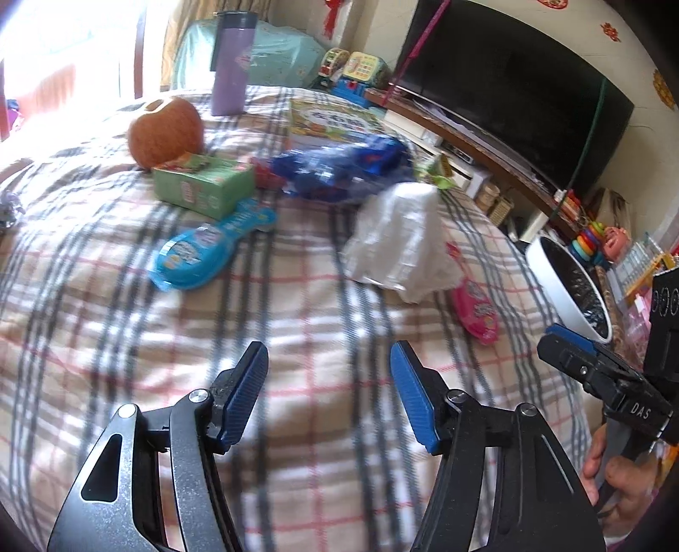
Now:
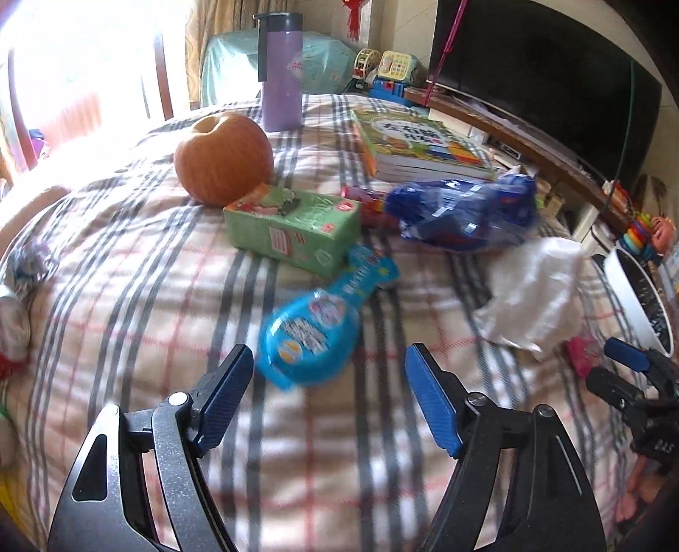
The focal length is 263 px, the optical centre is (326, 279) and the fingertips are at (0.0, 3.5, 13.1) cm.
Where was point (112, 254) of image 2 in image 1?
[68, 204]
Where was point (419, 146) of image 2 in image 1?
[337, 131]
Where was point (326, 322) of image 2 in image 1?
[202, 244]
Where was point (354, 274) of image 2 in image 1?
[237, 217]
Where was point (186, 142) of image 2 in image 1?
[136, 119]
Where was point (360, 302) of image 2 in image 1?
[237, 237]
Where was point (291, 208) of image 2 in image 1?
[202, 168]
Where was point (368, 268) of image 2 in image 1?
[250, 214]
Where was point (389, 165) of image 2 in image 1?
[301, 144]
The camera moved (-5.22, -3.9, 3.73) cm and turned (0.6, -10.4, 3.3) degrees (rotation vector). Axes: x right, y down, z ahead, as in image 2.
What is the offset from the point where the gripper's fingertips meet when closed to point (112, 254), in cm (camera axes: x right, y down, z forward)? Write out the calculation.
Match in image 1: (68, 204)
Lens distortion: too large to triangulate
Depth ~ 16.8 cm
Right of the camera ~ -18.4 cm
Down from the camera ~ -2.2 cm
From the fingertips = (right, down, depth) - fingertips = (-18.4, -2.2, 16.8) - (0.0, 3.5, 13.1) = (-18.4, -5.7, 3.7) cm
Would the fingertips close on that exact spot? no
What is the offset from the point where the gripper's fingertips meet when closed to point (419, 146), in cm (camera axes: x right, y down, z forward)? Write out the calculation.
Match in image 1: (337, 131)
Lens distortion: too large to triangulate
Depth ~ 27.4 cm
Right of the camera ~ 11.2 cm
Down from the camera ~ -16.1 cm
From the fingertips = (right, down, depth) - fingertips = (11.2, -16.1, 27.4) - (0.0, 3.5, 13.1) = (11.2, -19.6, 14.3) cm
Would the fingertips close on that exact spot? no
